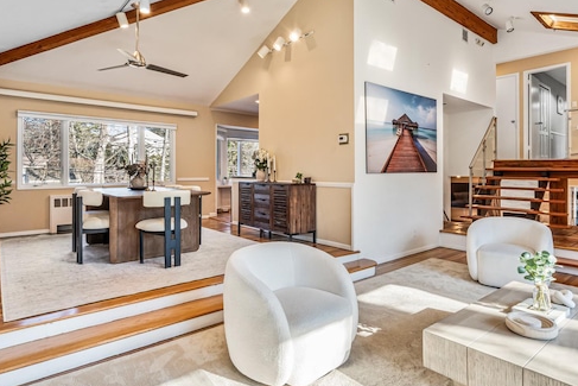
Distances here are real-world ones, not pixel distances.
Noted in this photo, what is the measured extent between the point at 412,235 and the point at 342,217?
135 centimetres

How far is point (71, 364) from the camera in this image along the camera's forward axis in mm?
2492

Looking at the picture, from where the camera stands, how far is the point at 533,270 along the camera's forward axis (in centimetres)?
210

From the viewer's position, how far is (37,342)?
259 centimetres

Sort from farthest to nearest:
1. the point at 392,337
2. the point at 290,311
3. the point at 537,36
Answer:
1. the point at 537,36
2. the point at 392,337
3. the point at 290,311

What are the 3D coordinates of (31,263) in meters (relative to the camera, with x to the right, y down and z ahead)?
(-2.96, 0.80, 4.37)

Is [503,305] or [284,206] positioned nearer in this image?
[503,305]

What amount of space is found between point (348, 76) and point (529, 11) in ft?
10.4

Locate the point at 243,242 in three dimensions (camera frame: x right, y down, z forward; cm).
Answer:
(-64, 72, 530)

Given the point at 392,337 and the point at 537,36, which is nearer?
the point at 392,337

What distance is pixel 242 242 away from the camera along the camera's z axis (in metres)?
5.31

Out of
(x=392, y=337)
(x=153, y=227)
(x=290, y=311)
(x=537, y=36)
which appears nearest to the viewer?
(x=290, y=311)

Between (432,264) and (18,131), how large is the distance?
7.05 meters

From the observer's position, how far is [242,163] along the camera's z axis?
10038mm

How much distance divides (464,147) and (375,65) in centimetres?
381

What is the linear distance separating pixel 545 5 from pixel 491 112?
2.50 meters

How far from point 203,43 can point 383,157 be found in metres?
3.81

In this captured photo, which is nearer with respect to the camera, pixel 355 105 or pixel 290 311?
pixel 290 311

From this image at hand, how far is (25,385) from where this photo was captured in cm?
232

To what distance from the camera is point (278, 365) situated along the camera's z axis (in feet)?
6.73

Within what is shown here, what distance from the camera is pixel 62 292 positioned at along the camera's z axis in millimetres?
3296

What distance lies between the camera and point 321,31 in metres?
5.05

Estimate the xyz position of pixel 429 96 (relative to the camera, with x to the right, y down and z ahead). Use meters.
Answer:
(2.28, -1.56, 5.52)
